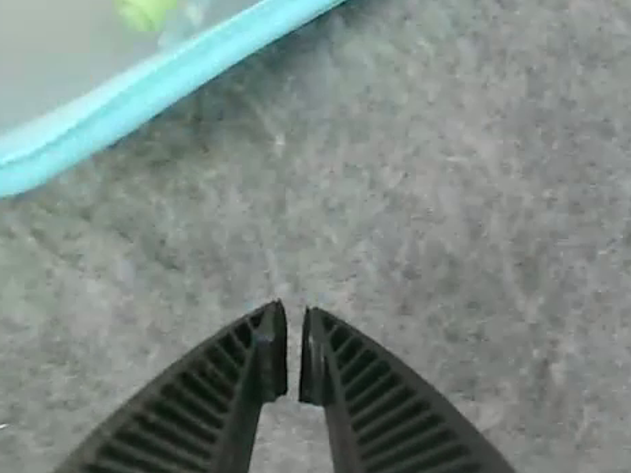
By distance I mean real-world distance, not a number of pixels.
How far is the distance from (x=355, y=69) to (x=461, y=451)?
157 mm

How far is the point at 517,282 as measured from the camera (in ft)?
0.758

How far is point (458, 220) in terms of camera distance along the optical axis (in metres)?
0.226

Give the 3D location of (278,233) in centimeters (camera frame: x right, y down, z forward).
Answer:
(-1.3, -0.1, 21.3)

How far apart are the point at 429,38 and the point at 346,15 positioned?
3.2 cm

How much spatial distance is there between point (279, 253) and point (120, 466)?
131mm

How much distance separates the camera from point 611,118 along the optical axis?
237 millimetres

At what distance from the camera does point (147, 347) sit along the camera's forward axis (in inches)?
8.09

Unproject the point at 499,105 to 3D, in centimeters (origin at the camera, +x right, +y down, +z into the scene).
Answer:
(7.0, -5.0, 22.9)

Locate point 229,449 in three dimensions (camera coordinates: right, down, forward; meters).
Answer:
(-0.013, 0.033, 0.097)

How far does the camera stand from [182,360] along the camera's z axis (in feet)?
0.368

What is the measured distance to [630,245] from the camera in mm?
240

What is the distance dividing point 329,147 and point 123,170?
0.070 metres

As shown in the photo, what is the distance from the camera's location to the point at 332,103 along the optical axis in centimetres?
21.6

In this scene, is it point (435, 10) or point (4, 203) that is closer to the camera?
point (4, 203)

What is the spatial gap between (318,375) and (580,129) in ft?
0.553

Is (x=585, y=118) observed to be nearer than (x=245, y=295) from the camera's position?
No

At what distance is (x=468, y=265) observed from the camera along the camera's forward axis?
22.7cm

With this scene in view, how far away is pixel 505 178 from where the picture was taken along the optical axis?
0.229 meters

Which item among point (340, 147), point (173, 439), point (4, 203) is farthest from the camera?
point (340, 147)

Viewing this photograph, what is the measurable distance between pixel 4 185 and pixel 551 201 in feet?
0.606

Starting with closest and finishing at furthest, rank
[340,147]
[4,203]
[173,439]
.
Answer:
[173,439], [4,203], [340,147]
